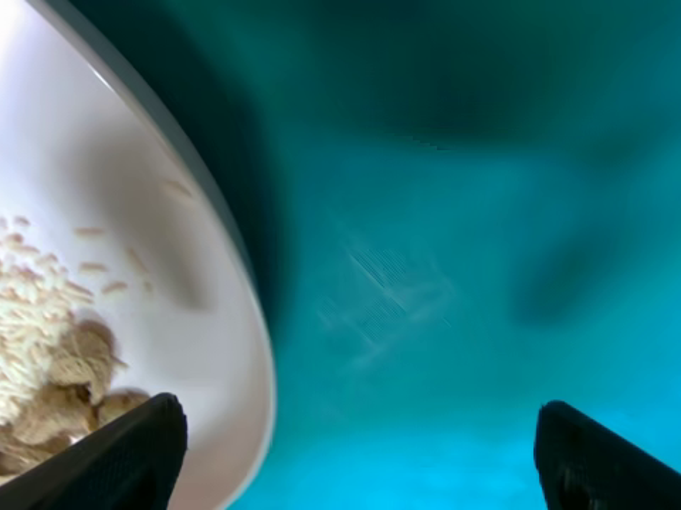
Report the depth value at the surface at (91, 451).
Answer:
6.9 cm.
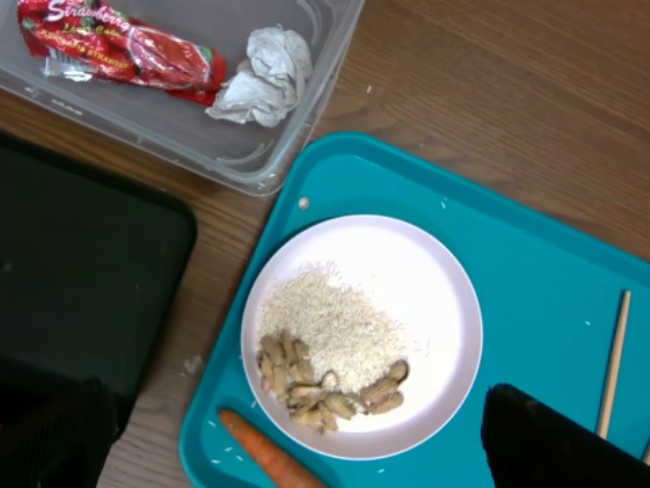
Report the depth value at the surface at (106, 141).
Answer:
32.9 cm.
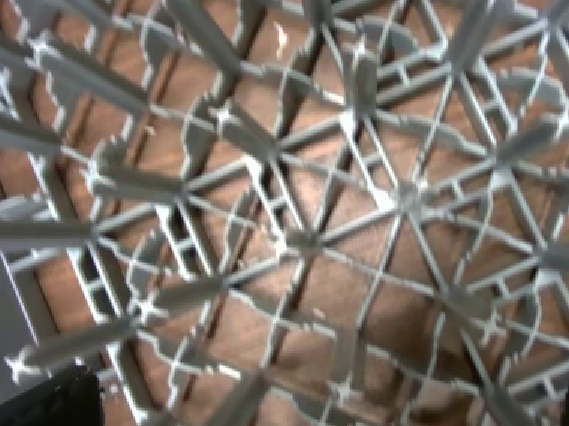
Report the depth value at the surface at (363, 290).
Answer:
24.8 cm.
